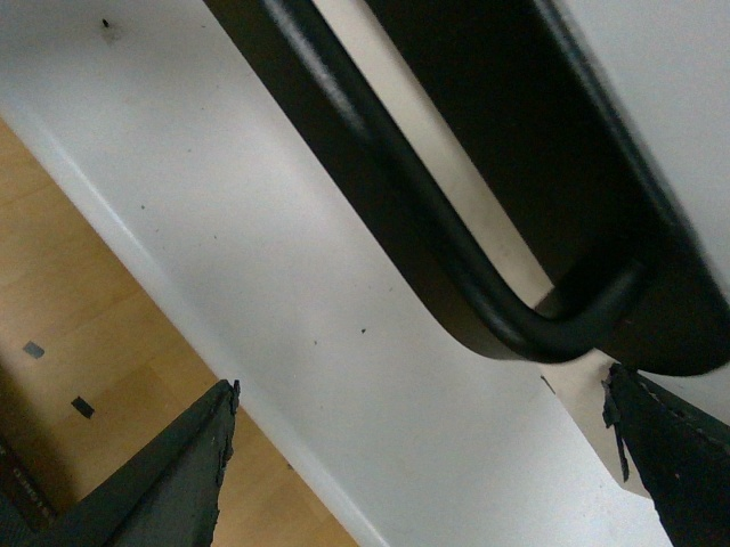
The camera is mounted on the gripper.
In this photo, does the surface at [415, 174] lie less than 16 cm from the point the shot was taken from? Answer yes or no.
yes
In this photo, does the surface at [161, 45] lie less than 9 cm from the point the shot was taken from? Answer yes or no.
no
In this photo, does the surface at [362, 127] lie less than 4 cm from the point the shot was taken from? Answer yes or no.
no
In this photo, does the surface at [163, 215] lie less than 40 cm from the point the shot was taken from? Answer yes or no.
yes
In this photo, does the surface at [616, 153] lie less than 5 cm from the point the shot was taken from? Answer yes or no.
no
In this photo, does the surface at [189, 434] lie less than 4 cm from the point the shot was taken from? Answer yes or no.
no
